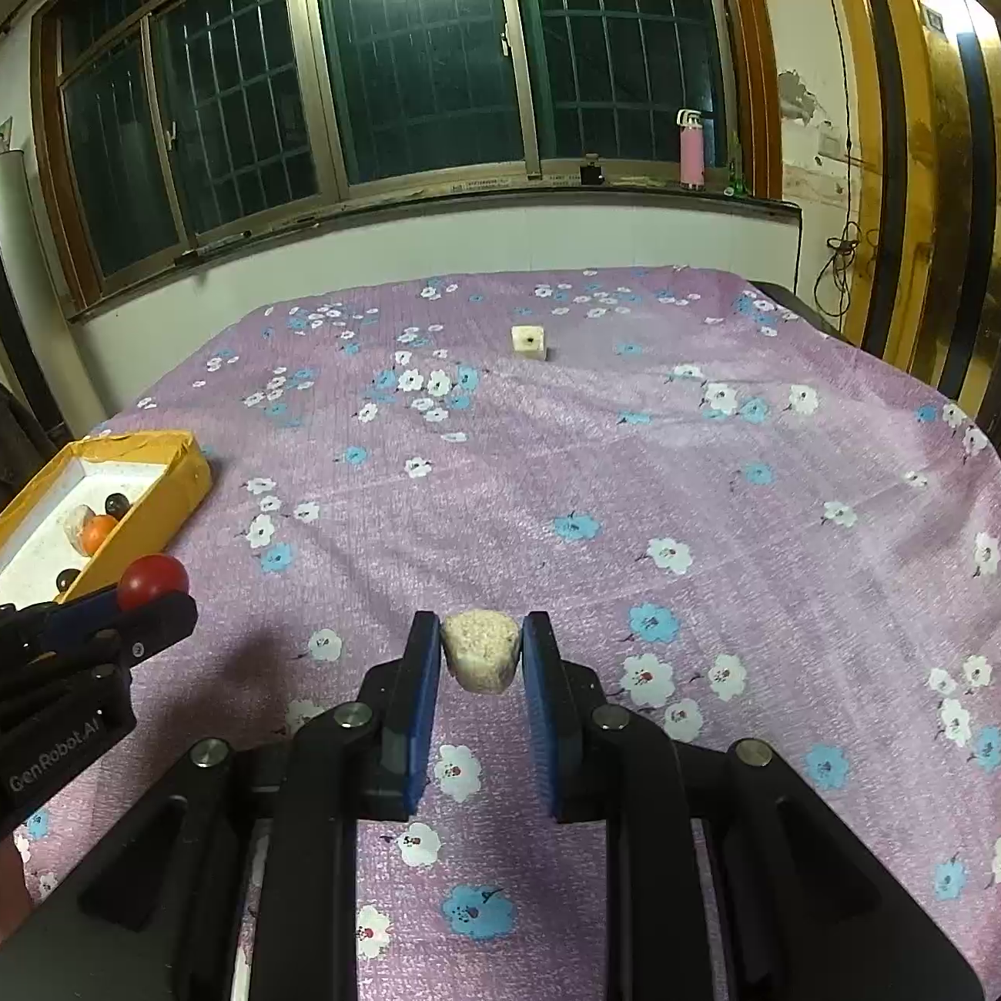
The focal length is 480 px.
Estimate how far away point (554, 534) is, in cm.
23.3
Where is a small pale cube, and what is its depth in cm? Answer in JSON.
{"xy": [480, 641], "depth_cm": 11.0}
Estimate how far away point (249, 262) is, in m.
1.216
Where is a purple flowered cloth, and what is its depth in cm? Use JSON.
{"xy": [780, 544], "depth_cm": 20.5}
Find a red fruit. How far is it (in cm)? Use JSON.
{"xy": [155, 575], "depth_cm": 14.4}
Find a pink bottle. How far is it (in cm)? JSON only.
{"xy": [694, 168], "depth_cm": 87.7}
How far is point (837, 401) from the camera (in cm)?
25.4
